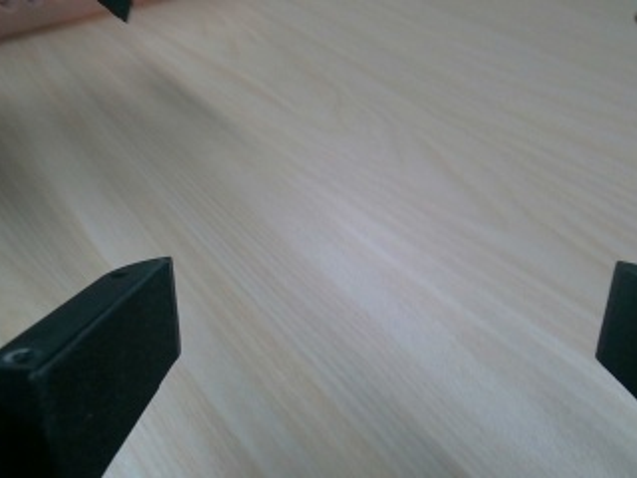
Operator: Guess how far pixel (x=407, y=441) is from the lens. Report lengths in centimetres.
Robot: Close to 12.4 cm.
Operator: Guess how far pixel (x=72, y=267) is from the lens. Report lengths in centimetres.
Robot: Close to 17.3 cm.
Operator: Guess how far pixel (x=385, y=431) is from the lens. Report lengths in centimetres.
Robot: Close to 12.7 cm.
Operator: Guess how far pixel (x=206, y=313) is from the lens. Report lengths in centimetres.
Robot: Close to 15.7 cm.
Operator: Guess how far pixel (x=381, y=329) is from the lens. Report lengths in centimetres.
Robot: Close to 15.0 cm.
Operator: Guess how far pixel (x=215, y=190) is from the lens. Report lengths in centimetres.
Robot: Close to 20.1 cm.
